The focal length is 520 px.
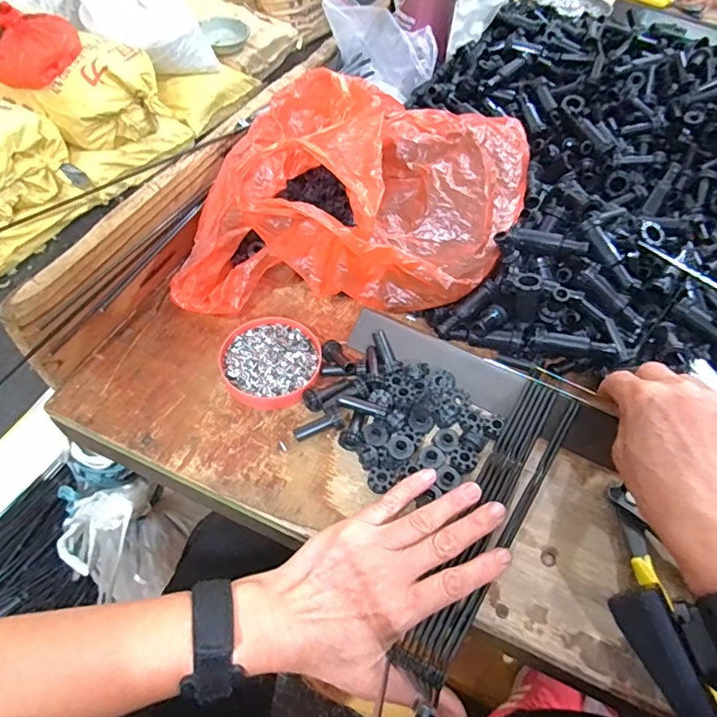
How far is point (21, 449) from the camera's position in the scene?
1208 millimetres

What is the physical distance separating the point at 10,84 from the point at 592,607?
194.1 centimetres

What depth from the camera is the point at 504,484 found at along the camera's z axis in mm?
367

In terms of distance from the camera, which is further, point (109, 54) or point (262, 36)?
point (262, 36)

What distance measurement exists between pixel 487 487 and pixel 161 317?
1.026ft

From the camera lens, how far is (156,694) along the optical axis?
289mm

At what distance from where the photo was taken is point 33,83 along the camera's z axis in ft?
4.968

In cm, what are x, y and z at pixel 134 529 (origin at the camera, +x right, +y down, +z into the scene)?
(-23.4, 17.8, 53.9)

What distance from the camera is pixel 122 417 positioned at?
399 mm

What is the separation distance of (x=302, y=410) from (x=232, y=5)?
8.409 feet

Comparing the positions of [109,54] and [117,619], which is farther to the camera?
[109,54]

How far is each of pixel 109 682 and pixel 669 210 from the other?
61.0 cm

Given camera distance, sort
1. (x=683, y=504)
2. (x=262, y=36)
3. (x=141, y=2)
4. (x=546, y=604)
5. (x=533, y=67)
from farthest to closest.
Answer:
1. (x=262, y=36)
2. (x=141, y=2)
3. (x=533, y=67)
4. (x=546, y=604)
5. (x=683, y=504)

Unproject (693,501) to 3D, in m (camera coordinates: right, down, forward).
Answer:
(0.179, 0.076, 0.275)

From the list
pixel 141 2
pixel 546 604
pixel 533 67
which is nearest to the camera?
pixel 546 604

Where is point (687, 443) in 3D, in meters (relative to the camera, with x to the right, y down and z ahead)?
(0.187, 0.048, 0.292)

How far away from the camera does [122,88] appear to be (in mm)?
1576

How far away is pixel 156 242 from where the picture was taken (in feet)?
1.463

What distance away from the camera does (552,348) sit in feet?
1.390

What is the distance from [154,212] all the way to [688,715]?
0.489 metres

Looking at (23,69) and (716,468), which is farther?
(23,69)

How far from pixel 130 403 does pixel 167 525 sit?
21.9 cm

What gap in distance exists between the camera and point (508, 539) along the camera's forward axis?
0.350m
